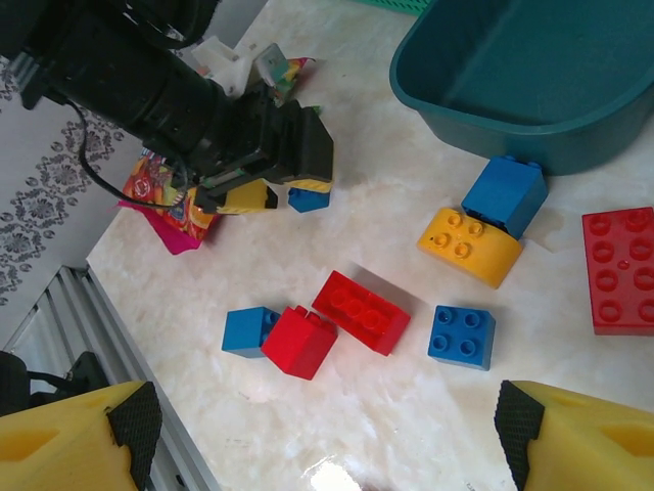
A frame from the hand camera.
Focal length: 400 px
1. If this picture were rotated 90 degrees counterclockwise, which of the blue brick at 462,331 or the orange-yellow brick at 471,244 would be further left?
The orange-yellow brick
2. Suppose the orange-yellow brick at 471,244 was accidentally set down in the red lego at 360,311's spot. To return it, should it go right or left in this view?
Right
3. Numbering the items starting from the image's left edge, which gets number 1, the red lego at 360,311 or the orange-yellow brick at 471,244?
The red lego
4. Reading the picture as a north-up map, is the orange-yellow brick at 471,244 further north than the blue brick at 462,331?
Yes
